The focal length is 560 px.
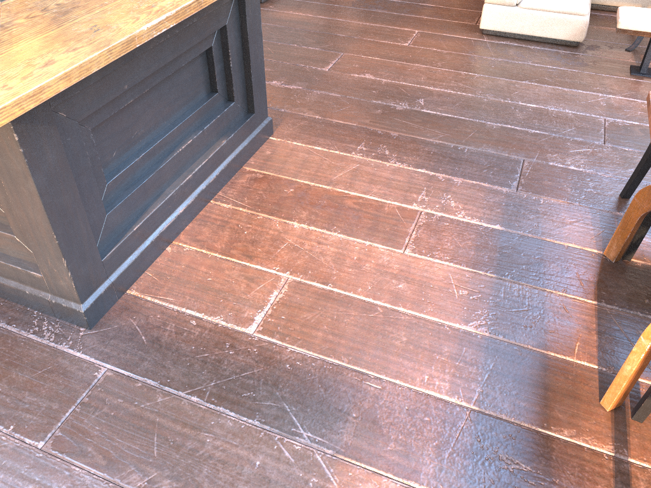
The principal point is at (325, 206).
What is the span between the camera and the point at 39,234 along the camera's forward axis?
1.88 m

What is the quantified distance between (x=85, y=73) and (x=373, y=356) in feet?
4.35

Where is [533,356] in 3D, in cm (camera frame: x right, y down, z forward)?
(75, 54, 202)

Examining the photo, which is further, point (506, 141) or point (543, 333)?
point (506, 141)

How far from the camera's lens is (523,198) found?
2756 millimetres

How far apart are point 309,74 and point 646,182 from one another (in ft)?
7.08

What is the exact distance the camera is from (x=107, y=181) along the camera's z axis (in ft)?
7.10

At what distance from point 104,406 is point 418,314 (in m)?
1.16

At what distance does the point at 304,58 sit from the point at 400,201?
1.79 metres

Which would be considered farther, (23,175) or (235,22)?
(235,22)

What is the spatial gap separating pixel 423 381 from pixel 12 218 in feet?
5.04

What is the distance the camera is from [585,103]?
3532 millimetres

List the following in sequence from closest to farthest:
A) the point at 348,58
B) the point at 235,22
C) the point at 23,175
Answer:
the point at 23,175 < the point at 235,22 < the point at 348,58

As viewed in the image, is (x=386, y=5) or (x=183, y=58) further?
(x=386, y=5)

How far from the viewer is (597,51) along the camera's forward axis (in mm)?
4190

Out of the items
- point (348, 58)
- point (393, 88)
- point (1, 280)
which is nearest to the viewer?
point (1, 280)

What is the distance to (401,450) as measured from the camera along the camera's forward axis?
1737 millimetres

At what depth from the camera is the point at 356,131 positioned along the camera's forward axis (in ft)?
10.7

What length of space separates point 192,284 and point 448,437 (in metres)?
1.14

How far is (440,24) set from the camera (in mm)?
4622

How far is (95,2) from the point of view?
6.62 feet

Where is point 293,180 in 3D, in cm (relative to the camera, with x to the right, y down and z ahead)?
(-16, -13, 287)

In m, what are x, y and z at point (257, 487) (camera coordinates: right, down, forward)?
(-0.20, 0.82, 1.65)
